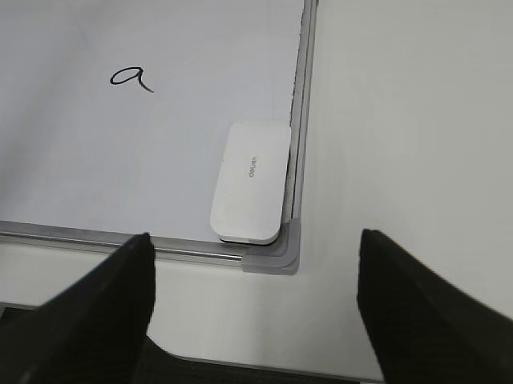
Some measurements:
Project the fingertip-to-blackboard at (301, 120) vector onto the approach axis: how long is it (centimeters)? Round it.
32
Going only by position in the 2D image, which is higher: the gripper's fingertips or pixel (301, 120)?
pixel (301, 120)
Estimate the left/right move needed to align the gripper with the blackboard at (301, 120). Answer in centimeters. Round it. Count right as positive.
+6
